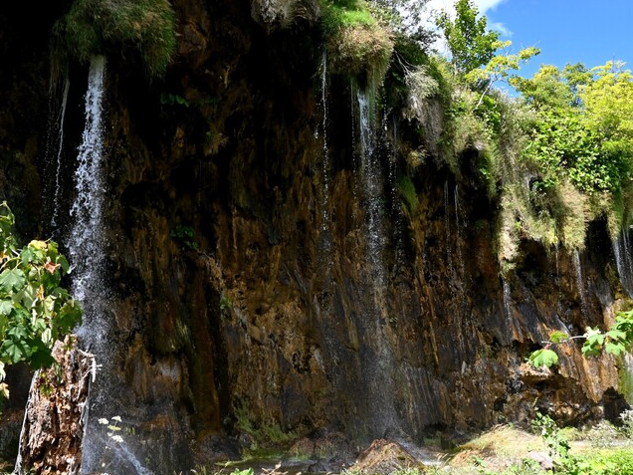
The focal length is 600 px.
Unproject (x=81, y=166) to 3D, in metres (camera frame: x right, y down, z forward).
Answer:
(-3.56, -1.07, 9.00)

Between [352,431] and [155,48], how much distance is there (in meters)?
7.31

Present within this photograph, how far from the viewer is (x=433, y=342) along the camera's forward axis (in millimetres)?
12505

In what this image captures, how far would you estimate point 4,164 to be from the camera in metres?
8.74

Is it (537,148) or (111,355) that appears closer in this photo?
(111,355)

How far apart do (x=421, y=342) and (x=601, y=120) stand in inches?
293

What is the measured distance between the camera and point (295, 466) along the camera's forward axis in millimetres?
9010

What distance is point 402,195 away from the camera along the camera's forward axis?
12321mm

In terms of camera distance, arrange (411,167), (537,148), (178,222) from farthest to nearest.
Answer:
1. (537,148)
2. (411,167)
3. (178,222)

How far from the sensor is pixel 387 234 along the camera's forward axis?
40.4ft

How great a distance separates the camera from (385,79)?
39.0 ft

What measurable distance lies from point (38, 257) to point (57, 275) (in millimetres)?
271

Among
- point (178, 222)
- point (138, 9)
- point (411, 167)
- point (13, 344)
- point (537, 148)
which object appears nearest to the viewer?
point (13, 344)

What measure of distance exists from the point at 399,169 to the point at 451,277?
105 inches

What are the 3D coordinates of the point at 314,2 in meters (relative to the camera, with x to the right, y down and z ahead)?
(-0.04, -3.93, 10.08)

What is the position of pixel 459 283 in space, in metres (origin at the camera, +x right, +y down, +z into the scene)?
(3.10, 1.00, 13.08)

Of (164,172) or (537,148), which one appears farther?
(537,148)

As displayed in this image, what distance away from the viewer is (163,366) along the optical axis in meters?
9.48

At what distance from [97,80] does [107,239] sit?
2.41m

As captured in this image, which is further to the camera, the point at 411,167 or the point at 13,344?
the point at 411,167

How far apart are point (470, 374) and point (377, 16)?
7.75m

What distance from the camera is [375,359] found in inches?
460

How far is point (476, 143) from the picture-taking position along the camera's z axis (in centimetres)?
1292
